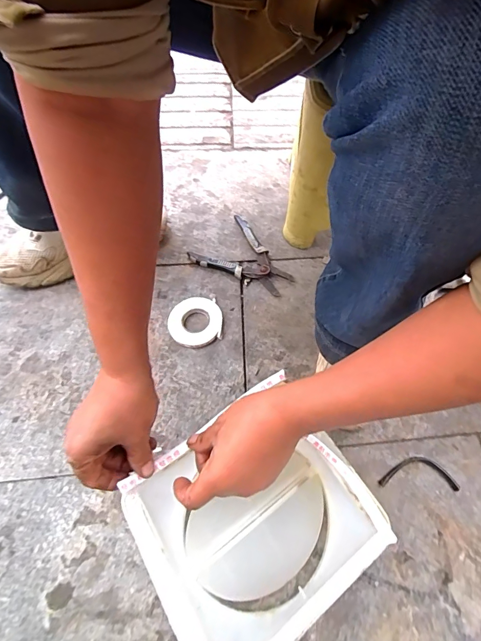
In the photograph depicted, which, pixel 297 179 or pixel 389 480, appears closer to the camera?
pixel 389 480

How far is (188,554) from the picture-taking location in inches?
17.18

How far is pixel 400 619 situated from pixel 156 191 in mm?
490

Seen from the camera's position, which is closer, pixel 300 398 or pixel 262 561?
pixel 300 398

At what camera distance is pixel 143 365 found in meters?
0.34

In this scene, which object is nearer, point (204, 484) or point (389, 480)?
point (204, 484)

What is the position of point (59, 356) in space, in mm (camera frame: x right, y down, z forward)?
(-250, 44, 587)

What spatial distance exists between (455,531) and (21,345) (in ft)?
2.03

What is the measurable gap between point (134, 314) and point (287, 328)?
0.30 metres

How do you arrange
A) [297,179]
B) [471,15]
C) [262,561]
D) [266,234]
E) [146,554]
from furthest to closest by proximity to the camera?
[266,234] > [297,179] > [262,561] > [146,554] > [471,15]

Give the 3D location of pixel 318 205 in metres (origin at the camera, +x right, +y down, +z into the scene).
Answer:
(0.123, -0.180, 0.553)

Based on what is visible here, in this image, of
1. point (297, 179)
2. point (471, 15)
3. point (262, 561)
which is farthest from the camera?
point (297, 179)

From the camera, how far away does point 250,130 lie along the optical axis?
80.5cm

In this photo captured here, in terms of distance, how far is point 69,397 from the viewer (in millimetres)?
557

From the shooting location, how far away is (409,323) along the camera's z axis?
0.864 feet

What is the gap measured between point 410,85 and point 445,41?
0.02m

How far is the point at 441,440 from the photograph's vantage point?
484mm

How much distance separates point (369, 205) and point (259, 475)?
23.8 cm

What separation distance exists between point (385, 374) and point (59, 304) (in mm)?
526

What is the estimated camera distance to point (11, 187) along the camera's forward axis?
47.7 centimetres

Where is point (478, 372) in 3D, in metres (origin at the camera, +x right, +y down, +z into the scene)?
(0.147, 0.031, 0.220)

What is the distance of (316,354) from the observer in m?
0.55

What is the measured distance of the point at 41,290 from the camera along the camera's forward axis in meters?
0.64
